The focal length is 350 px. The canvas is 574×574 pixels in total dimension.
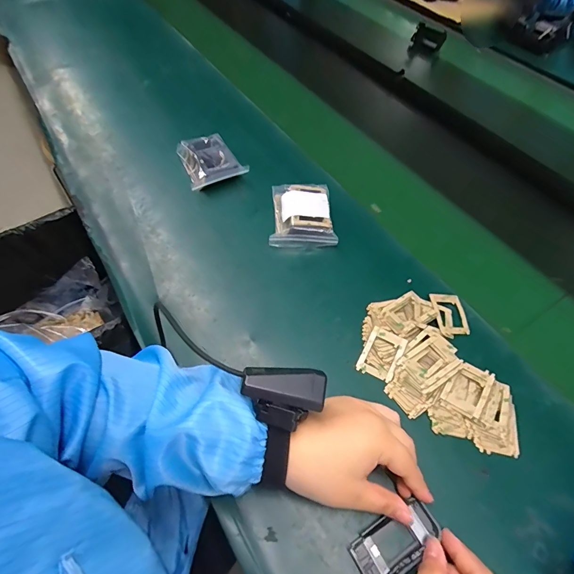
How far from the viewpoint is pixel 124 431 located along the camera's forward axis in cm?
27.7

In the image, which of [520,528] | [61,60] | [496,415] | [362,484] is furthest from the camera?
[61,60]

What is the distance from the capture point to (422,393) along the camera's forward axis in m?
0.365

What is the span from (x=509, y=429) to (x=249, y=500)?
263 mm

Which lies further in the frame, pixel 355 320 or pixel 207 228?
pixel 207 228

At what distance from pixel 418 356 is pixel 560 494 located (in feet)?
0.558

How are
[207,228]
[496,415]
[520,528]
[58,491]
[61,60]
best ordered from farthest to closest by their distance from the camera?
[61,60]
[207,228]
[496,415]
[520,528]
[58,491]

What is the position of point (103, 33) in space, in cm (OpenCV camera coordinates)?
(-45.7, -63.4, 88.5)

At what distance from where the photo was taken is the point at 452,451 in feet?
1.134

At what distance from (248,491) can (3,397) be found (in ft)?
0.673

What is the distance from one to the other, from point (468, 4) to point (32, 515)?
1523 millimetres

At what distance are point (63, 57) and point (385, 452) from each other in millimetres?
974

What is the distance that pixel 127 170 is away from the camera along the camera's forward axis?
55.9 cm

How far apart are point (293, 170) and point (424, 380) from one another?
35.4cm

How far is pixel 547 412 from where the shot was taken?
1.210 ft

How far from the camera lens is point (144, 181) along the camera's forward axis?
54.7cm

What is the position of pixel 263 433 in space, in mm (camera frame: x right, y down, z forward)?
(-18, 115, 279)

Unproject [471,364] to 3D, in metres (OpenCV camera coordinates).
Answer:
(0.204, 0.085, 0.391)

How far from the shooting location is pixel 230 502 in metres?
0.317

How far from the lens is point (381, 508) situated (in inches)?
11.59

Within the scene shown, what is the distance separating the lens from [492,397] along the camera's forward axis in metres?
0.365

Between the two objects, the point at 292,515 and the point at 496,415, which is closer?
the point at 292,515

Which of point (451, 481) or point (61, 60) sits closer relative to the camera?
point (451, 481)
